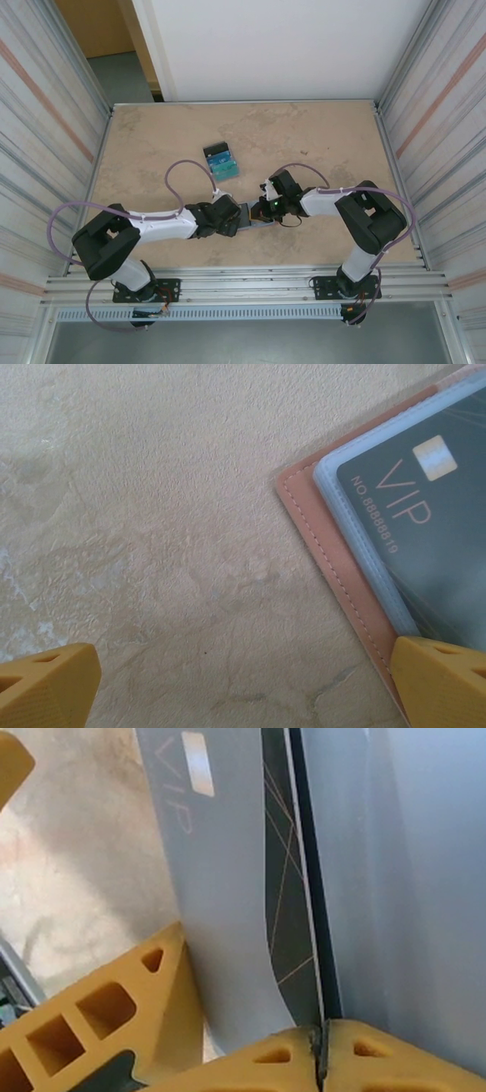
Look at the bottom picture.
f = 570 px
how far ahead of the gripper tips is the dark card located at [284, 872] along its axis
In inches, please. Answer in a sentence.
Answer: In the pointing direction, the distance still to close between the jaws and the dark card located at [284, 872] is 0.3 in.
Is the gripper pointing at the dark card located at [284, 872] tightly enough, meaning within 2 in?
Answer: yes
